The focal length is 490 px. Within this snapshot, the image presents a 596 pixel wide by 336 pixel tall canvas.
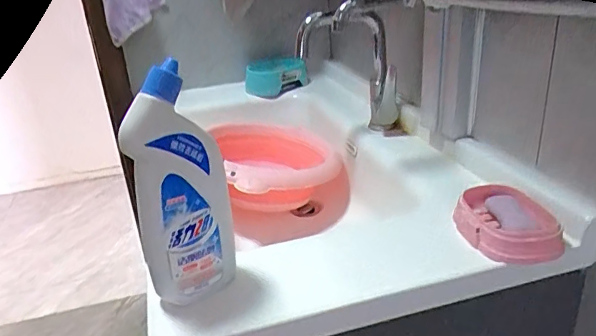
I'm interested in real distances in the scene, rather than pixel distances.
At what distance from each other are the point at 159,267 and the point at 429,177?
41.1 cm

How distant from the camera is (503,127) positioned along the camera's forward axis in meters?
0.899

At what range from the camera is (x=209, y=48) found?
1.221m

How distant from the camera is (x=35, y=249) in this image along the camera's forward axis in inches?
86.29

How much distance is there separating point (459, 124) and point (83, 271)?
1.691 meters

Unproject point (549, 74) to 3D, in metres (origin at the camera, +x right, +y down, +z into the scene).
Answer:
(0.311, -0.115, 0.600)

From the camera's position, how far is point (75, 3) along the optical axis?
2337 millimetres

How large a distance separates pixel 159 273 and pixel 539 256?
1.307 ft

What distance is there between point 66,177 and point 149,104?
2.475 m

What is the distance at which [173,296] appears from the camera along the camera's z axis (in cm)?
49.8

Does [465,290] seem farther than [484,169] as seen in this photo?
No

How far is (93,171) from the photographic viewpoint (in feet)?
8.394

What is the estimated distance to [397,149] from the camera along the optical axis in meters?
0.837

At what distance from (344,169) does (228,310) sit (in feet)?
1.584

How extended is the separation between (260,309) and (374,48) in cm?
67.8

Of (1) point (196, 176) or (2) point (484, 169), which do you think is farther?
(2) point (484, 169)

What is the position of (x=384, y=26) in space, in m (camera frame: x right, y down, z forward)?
(0.165, -0.273, 0.932)

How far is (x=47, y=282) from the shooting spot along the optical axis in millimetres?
1907

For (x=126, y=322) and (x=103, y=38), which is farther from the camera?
(x=126, y=322)

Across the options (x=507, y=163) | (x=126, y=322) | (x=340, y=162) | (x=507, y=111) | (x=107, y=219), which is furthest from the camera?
(x=107, y=219)

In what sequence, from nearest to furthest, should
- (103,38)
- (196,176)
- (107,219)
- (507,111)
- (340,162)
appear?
(196,176), (507,111), (340,162), (103,38), (107,219)

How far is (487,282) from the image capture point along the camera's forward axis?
525mm

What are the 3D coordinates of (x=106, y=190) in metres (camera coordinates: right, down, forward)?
(-0.911, 0.107, 2.313)
